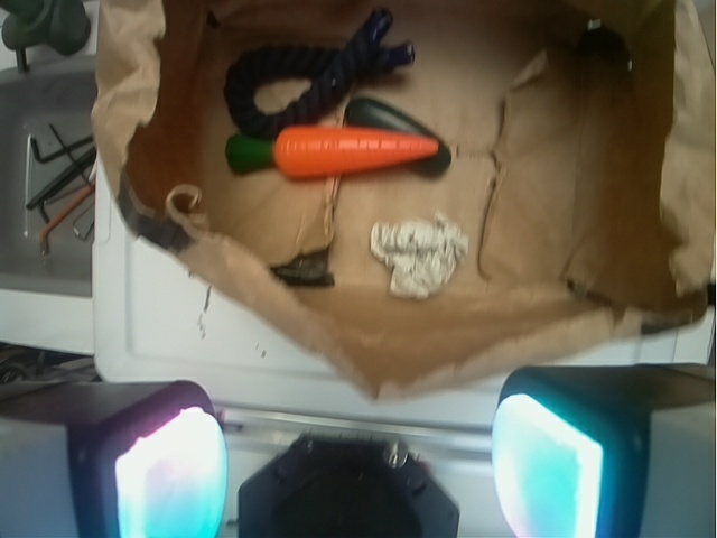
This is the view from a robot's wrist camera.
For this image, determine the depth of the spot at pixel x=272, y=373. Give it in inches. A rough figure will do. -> I'd say 10 inches.
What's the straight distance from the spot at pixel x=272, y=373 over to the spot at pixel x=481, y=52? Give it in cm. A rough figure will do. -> Around 27 centimeters.
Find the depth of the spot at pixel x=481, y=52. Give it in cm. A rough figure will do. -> Close to 25 centimeters.
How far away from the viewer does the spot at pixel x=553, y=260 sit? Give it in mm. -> I'd estimate 251 millimeters.
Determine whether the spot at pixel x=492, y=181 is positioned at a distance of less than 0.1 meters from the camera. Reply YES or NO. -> NO
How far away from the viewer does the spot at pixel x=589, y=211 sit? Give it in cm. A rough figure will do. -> 25 centimeters or so.
